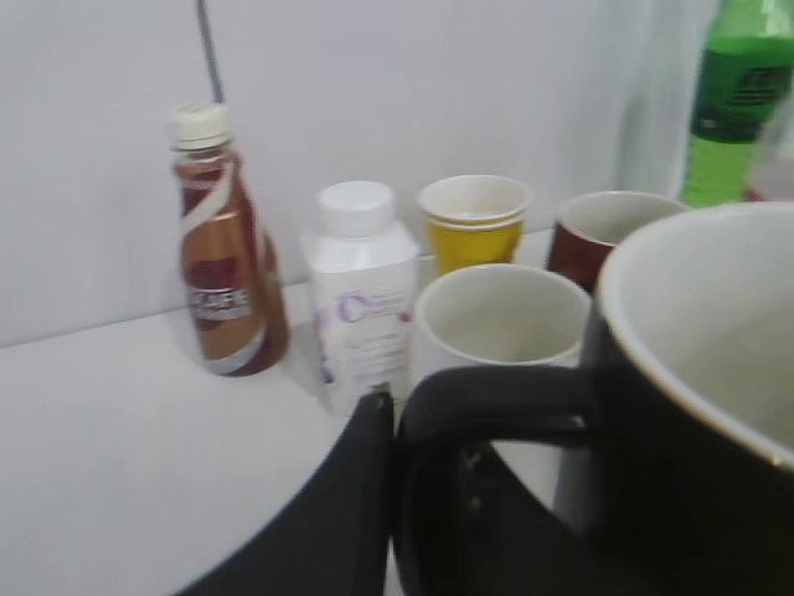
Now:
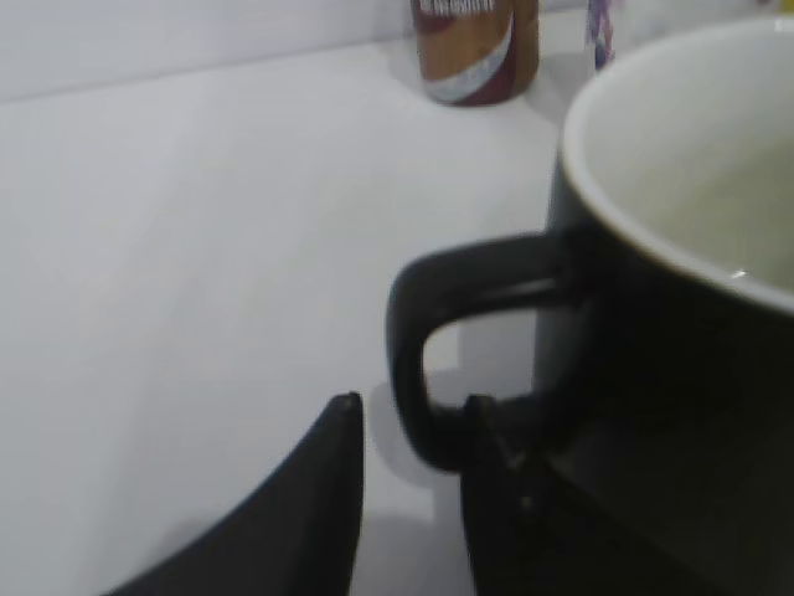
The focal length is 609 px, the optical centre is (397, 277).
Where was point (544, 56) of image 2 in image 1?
[296, 326]
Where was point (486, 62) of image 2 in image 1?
[249, 347]
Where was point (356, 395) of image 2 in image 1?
on the gripper
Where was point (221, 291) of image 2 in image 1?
[35, 572]
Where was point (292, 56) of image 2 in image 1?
[89, 330]
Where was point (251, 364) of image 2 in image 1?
out of view
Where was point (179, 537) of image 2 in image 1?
out of view
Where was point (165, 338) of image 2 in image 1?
out of view
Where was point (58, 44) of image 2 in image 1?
out of view
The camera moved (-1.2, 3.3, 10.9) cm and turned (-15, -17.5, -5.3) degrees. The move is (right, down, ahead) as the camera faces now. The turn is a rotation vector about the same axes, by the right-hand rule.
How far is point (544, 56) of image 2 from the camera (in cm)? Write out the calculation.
Match in image 1: (296, 326)
Lens distortion: small
With the camera's turn undone = (296, 326) rotated by (15, 17.5, 5.3) degrees = (488, 163)
Disparity in y = 163 − 56 = 107 px
Pixels from centre = 163 − 277 = -114 px
Depth = (focal length × move down − pixels from centre × move ahead) / disparity = (609 × 3.3 − (-114) × 10.9) / 107 = (2009.7 − (-1242.6)) / 107 = 3252.3 / 107 = 30.4 cm
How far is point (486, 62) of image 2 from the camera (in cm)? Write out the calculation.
Match in image 1: (249, 347)
Lens distortion: small
With the camera's turn undone = (249, 347) rotated by (15, 17.5, 5.3) degrees = (440, 181)
Disparity in y = 181 − 62 = 119 px
Pixels from centre = 181 − 277 = -96 px
Depth = (focal length × move down − pixels from centre × move ahead) / disparity = (609 × 3.3 − (-96) × 10.9) / 119 = (2009.7 − (-1046.4)) / 119 = 3056.1 / 119 = 25.7 cm
